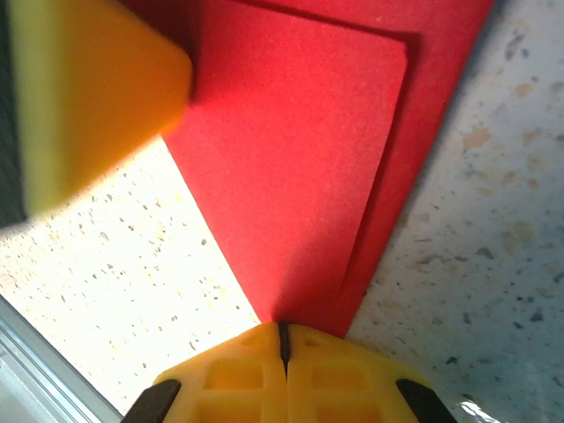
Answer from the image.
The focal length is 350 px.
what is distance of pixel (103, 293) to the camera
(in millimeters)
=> approximately 147 mm
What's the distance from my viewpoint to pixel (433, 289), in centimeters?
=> approximately 6.6 cm
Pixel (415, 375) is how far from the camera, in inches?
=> approximately 2.5 in
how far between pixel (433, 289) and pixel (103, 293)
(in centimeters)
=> approximately 13.5 cm
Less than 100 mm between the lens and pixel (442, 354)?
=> yes
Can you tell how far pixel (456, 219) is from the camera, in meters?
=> approximately 0.059 m
